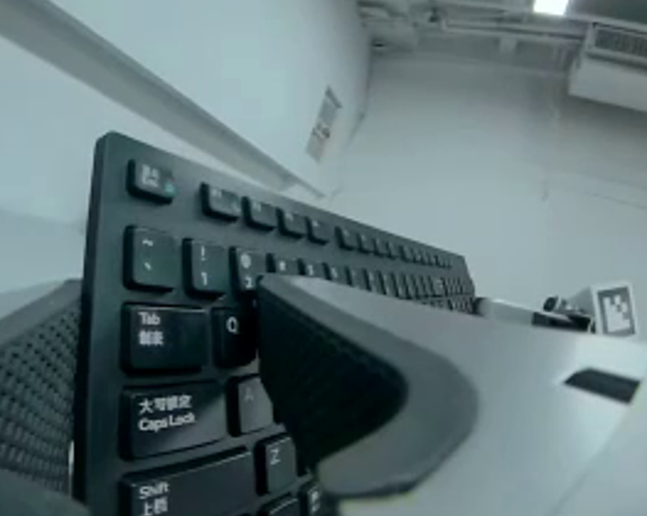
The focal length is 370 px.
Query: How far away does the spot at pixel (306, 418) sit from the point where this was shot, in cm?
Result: about 9.6 cm
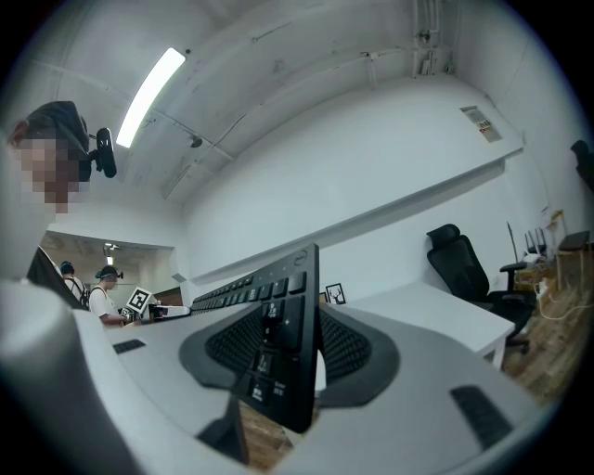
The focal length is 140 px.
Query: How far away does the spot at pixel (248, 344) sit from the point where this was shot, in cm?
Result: about 8.4 cm
